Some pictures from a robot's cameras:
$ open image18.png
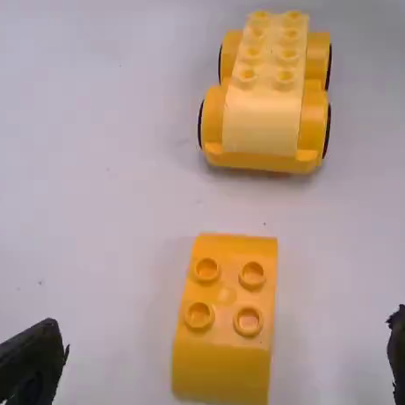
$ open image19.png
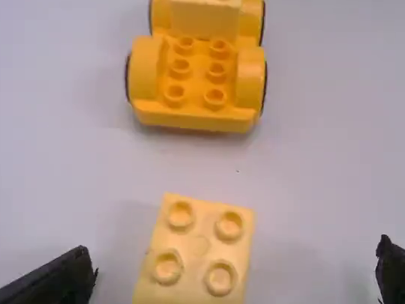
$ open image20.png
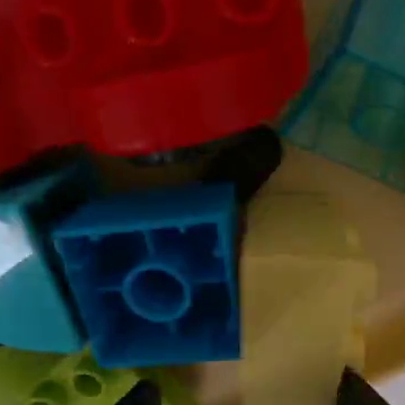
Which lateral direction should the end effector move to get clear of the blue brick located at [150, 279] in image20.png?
right
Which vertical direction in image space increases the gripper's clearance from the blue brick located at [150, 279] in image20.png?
down
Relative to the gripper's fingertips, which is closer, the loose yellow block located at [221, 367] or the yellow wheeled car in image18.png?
loose yellow block
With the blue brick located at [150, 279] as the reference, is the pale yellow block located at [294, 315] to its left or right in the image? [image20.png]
right
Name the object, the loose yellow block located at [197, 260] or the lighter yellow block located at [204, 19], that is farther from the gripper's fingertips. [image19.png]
lighter yellow block
